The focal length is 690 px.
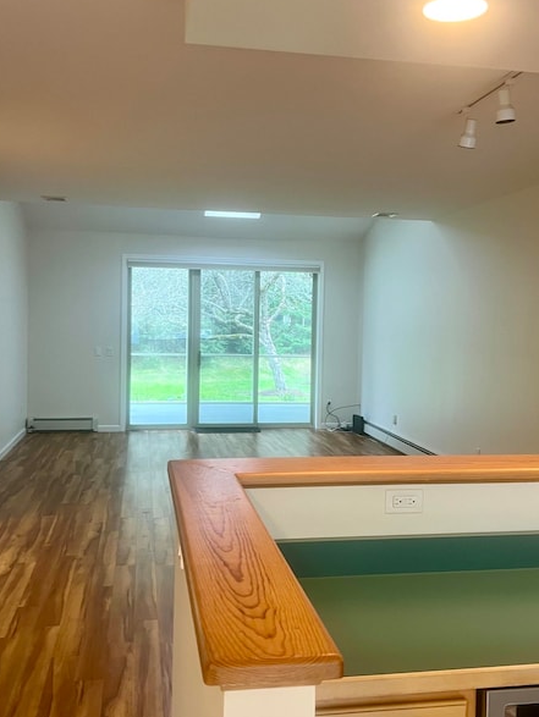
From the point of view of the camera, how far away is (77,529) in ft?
15.3

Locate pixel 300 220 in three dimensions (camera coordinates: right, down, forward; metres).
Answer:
(0.36, -1.62, 8.12)

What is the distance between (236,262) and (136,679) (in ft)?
21.4

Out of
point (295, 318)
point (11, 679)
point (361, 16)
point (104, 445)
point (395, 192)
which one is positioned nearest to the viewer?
point (361, 16)

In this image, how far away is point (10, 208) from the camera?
703 centimetres

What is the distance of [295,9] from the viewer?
149cm

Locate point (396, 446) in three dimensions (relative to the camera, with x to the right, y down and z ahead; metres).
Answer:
(1.39, 0.96, 7.56)

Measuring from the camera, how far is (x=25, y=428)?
8.23 metres

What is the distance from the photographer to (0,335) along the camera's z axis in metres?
6.64

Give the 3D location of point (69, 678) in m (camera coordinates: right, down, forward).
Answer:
(-0.77, 1.23, 2.72)

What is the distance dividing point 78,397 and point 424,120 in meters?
6.27

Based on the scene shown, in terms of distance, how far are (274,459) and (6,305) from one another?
5831 millimetres

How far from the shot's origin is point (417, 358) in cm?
693

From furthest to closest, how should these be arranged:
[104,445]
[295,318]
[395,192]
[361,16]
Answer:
[295,318]
[104,445]
[395,192]
[361,16]

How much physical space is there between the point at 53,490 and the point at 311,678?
5.30m

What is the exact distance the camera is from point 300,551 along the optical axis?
1.55 m

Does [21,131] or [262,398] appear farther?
[262,398]

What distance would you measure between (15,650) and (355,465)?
6.59ft

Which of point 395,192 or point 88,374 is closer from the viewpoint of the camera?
point 395,192

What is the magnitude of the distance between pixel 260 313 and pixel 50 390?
107 inches

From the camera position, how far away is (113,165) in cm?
430

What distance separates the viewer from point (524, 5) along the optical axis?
57.9 inches

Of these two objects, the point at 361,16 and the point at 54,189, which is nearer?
the point at 361,16
